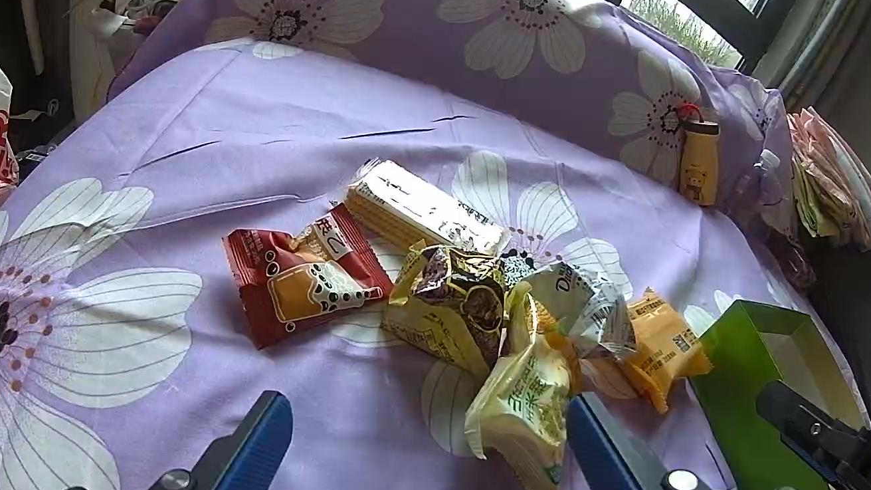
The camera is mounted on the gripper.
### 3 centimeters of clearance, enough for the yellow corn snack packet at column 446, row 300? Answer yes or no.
no

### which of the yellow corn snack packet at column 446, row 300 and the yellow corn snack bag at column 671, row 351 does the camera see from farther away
the yellow corn snack bag

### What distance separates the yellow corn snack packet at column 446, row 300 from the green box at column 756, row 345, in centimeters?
22.2 centimeters

